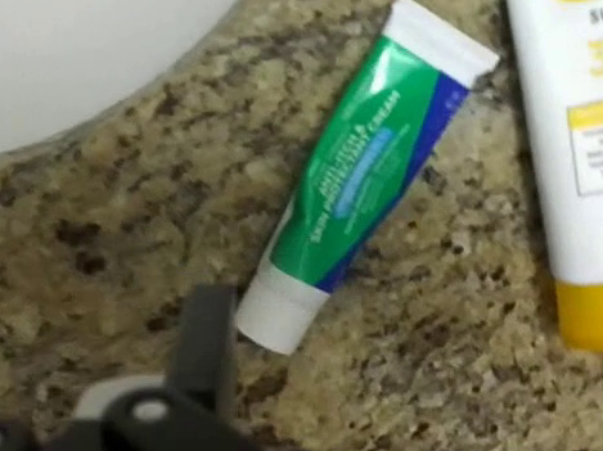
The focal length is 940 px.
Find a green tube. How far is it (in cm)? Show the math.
Position in the image: (364, 179)
Endpoints: (249, 339), (451, 24)
Size in the image = sqrt((451 - 249)^2 + (339 - 24)^2) = 374 px
Physical size ≈ 11.5 cm
Depth = focal length * physical size / size in the image = 940 * 11.5 / 374 = 28.9 cm
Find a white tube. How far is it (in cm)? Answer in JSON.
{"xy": [595, 93], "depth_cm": 29.3}
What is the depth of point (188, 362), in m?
0.130
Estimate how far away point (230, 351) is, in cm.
13.8
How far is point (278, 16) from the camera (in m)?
0.283
